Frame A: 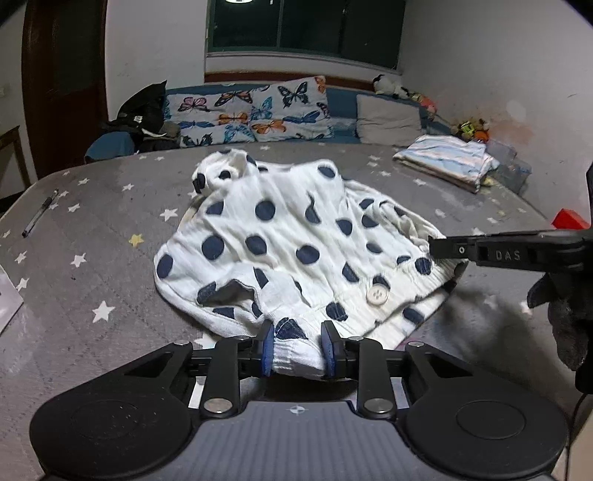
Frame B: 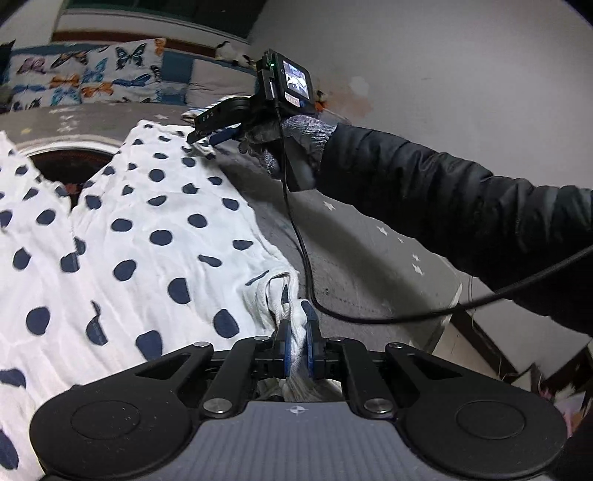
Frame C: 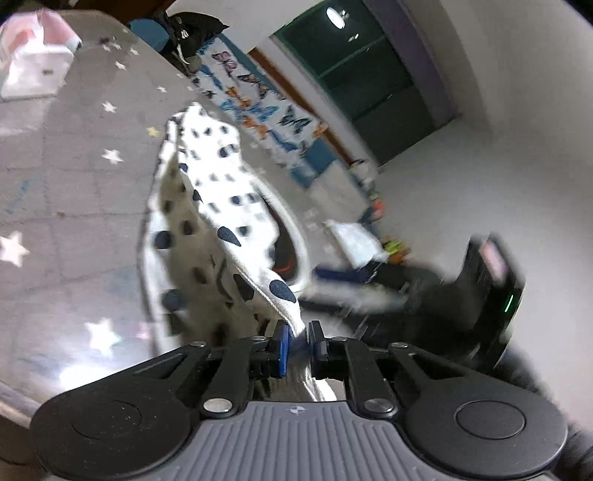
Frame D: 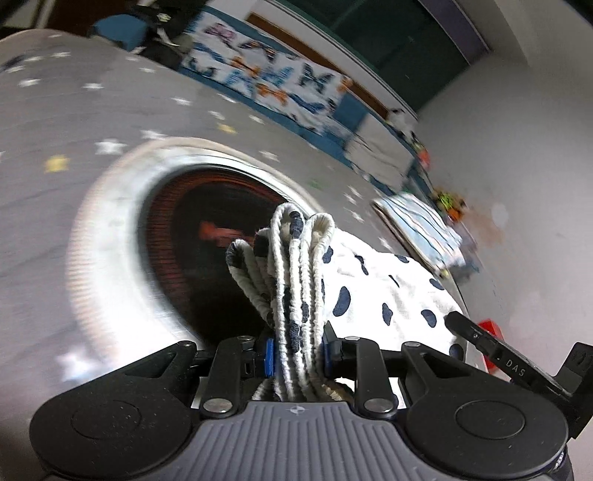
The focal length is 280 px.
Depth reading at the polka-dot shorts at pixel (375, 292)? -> 223 millimeters
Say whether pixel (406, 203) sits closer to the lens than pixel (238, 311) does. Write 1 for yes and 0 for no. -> 0
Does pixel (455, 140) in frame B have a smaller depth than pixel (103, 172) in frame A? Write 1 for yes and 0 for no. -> 0
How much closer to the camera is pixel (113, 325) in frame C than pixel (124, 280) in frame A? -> 60 millimeters
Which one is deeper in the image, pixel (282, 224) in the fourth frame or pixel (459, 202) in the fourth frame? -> pixel (459, 202) in the fourth frame
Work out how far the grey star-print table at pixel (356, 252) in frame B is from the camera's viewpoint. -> 370 millimeters
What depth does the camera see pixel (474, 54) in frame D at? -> 2008 millimeters
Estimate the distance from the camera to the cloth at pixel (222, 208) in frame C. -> 364 millimeters
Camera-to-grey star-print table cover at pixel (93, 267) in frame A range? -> 243 millimeters
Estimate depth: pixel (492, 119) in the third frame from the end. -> 1234 millimeters
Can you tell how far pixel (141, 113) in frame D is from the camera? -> 253 millimeters
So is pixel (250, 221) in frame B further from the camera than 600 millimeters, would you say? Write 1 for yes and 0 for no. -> 0
